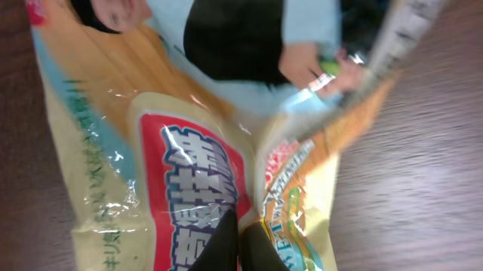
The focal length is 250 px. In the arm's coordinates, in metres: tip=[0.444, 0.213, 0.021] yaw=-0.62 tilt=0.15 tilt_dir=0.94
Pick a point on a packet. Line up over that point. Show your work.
Packet: at (198, 153)
Spot straight below the gripper: (239, 197)
Offset right in the picture ≈ -0.018 m
Offset up in the picture ≈ 0.020 m
Picture right, in the arm's axes = (cos(yaw), sin(yaw)) = (cos(-0.62), sin(-0.62)) = (0.814, -0.581)
Picture up, in the arm's axes = (-sin(yaw), cos(yaw)) = (0.581, 0.814)
Move = offset right * picture right + offset up * picture up = -0.018 * (0.814, -0.581) + 0.020 * (0.581, 0.814) = (-0.003, 0.027) m
Target = tip + move = (0.444, 0.213) + (-0.003, 0.027) = (0.441, 0.240) m
Distance to move = sqrt((-0.003)^2 + 0.027^2) = 0.027 m
Lined up before the move (within 0.02 m)? 0.027 >= 0.02, so no
